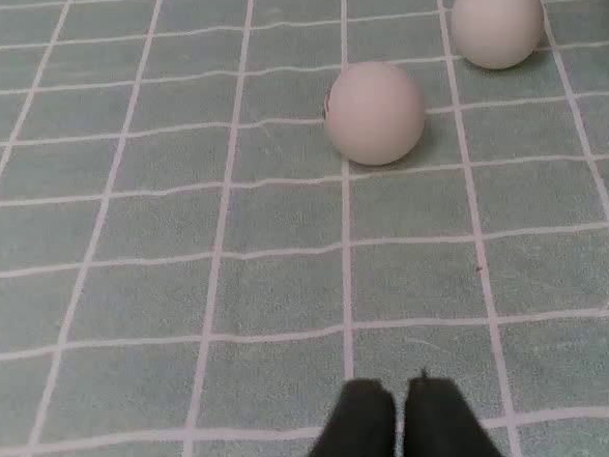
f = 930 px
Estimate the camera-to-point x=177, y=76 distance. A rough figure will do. 17 in.
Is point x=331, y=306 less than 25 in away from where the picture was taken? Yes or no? Yes.
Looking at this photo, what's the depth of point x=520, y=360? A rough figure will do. 11 in.
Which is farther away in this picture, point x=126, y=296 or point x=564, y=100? Point x=564, y=100.
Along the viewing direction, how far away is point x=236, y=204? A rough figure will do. 14 in.
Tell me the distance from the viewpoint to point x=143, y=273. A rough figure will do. 13 in.
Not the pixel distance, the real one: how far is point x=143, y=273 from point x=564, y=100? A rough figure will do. 7 in.
